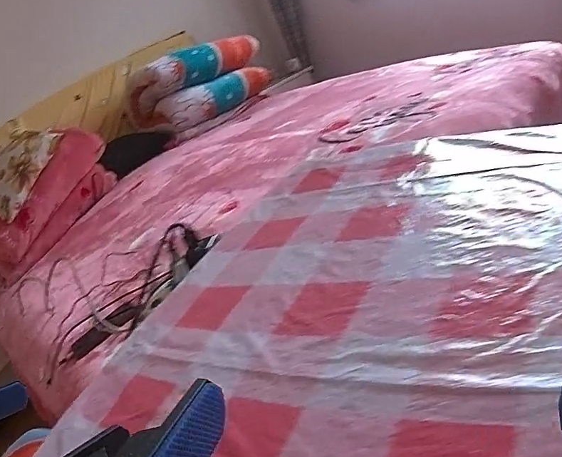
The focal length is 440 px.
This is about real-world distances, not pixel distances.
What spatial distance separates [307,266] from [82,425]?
0.760 ft

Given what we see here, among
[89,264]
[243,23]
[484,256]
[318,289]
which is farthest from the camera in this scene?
[243,23]

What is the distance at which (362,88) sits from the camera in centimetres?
151.9

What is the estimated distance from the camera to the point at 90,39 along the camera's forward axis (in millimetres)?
2206

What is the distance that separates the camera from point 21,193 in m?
1.46

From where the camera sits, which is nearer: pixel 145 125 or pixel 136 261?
pixel 136 261

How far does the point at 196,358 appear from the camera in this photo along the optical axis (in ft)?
1.04

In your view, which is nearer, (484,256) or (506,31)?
(484,256)

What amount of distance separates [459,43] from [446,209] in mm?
2485

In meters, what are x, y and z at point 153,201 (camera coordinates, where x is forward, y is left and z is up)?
(1.302, 0.392, 0.085)

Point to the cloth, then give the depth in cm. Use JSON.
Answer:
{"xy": [535, 289], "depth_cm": 22.1}

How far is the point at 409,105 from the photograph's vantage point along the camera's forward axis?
3.370 feet

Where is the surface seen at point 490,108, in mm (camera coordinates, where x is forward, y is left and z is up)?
(795, -410, 253)

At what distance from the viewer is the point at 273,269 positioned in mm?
382

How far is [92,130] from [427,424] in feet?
7.65

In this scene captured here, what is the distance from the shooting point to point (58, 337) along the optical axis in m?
0.75

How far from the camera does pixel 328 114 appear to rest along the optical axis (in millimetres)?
1266

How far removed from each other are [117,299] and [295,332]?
575 millimetres
